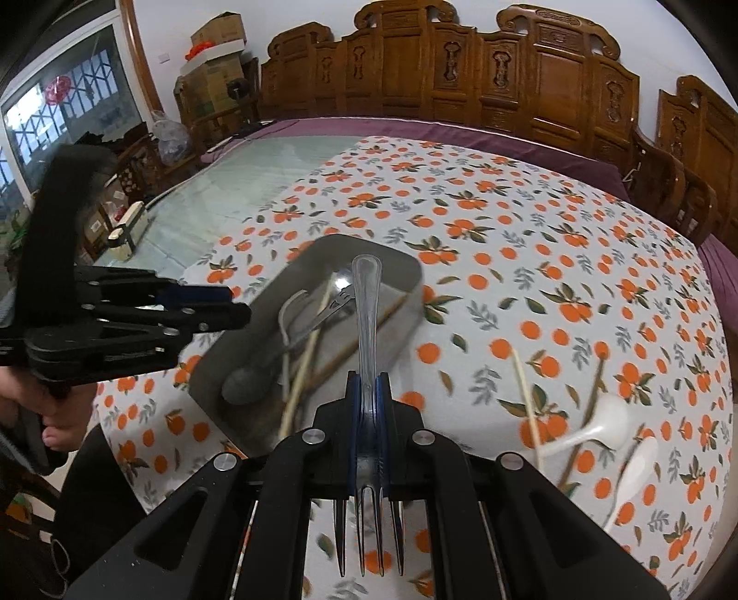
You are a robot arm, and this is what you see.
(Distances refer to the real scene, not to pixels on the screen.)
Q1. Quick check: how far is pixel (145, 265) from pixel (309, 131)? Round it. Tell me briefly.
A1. roughly 1.04m

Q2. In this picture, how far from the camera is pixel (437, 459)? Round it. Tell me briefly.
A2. Somewhere near 0.07m.

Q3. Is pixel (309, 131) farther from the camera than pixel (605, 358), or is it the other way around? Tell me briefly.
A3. Pixel (309, 131), I'd say.

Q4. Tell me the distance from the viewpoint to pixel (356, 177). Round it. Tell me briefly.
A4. I'd estimate 0.48m.

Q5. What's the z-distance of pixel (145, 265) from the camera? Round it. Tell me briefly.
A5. Depth: 0.44m.

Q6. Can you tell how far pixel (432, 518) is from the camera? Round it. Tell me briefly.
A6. I'd say 0.06m.

